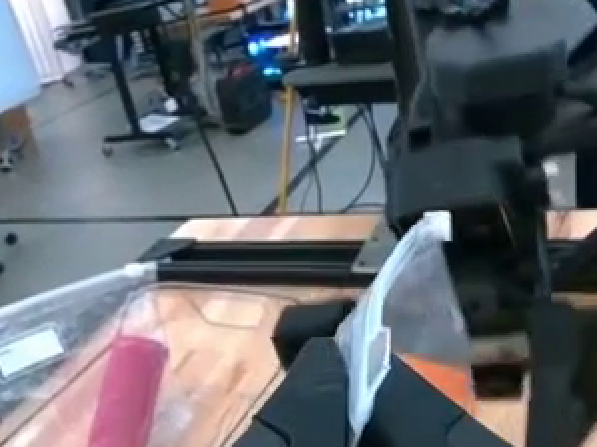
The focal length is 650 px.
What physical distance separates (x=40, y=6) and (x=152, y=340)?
5.275 metres

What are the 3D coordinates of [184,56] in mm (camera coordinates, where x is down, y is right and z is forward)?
(-1190, -819, 4682)

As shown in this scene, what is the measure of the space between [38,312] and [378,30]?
772mm

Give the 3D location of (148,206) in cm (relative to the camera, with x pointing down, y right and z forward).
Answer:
(-9.5, -85.9, 370.0)

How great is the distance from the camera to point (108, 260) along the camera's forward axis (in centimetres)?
325.7

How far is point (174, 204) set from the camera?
364.9cm

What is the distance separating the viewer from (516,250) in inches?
10.69

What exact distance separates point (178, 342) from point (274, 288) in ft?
0.438

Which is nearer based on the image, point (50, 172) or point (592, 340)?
point (592, 340)

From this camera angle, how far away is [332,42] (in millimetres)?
1139

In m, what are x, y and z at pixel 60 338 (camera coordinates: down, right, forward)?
(0.089, -0.185, 0.495)

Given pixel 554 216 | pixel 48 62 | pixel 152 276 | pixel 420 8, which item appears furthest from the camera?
pixel 48 62

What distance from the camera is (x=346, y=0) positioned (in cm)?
107.3

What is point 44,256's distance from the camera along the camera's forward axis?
3.447 m

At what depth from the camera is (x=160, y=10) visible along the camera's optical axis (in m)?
4.323

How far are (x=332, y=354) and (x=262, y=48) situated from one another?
15.715ft

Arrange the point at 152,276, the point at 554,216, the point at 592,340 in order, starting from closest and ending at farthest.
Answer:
1. the point at 592,340
2. the point at 152,276
3. the point at 554,216

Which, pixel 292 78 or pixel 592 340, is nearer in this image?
pixel 592 340

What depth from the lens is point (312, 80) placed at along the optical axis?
3.756 feet

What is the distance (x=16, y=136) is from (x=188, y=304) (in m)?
4.753

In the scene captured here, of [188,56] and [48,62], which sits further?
[48,62]

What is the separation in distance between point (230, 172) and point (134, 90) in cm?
173.0

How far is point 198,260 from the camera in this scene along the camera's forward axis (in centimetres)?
84.6
